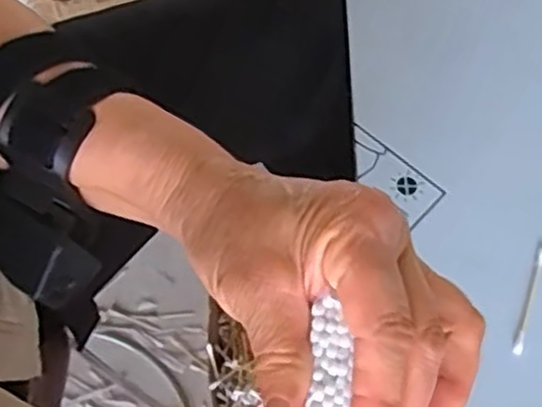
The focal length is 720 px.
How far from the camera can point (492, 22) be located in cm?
54.2

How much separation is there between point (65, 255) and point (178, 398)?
60.3 centimetres

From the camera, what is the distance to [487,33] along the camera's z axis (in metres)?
0.539

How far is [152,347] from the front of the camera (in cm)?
91.5

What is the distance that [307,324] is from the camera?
0.253m

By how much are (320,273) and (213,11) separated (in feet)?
1.153

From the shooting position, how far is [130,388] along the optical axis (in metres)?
0.890

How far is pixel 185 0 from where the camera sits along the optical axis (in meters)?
0.553

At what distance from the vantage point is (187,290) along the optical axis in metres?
0.944

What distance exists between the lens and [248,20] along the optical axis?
0.551 m

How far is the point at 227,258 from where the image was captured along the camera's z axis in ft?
0.848

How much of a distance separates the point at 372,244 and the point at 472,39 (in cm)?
35.3

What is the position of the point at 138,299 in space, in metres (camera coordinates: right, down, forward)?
(-0.164, 0.121, 0.944)

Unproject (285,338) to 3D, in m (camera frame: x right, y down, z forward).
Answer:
(0.006, 0.046, 0.248)

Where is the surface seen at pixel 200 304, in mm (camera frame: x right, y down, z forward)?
(-85, 127, 932)

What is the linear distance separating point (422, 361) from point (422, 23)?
1.238ft
